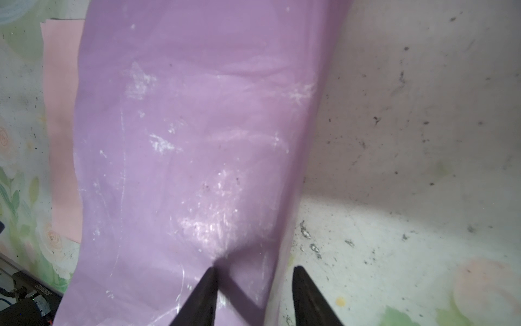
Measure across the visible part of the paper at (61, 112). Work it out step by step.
Actual size ~ 28.1 cm
Edges: (60, 234), (62, 20)
Size in the image = sqrt((62 - 60)**2 + (234 - 20)**2) = 214 px
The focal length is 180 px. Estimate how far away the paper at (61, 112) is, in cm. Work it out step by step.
Depth = focal length * actual size / size in the image = 180 * 28.1 / 214 = 23.6 cm
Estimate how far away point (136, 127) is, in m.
0.095
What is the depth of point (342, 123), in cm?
12.9
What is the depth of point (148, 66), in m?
0.092
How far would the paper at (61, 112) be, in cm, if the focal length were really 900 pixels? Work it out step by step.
Depth = focal length * actual size / size in the image = 900 * 28.1 / 214 = 118.2 cm
